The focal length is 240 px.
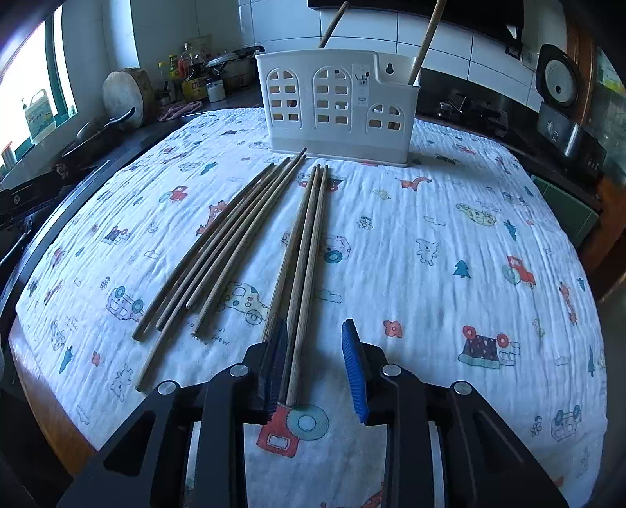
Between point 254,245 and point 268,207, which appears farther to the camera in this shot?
point 268,207

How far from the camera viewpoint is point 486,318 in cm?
13.8

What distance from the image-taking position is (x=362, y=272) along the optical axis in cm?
16.9

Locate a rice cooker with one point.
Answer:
(556, 102)

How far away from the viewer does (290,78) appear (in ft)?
0.708

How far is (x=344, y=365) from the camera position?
128 millimetres

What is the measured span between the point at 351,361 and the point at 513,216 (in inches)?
10.72

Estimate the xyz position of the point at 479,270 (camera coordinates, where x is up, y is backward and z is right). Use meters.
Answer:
(-0.003, -0.164, 0.138)

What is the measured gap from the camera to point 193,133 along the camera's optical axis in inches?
16.53

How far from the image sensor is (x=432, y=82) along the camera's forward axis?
2.306ft

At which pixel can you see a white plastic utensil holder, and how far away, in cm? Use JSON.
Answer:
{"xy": [337, 104], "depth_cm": 22.8}

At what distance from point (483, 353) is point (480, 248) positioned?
101 millimetres

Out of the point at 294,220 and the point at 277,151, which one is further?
the point at 277,151

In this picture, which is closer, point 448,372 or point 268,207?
point 448,372

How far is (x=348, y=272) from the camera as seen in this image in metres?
0.169

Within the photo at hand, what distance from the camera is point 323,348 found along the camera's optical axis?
0.136m

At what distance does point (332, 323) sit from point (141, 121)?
101.1cm

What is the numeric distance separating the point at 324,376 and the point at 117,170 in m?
0.751

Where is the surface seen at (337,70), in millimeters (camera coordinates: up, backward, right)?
(209, -194, 27)
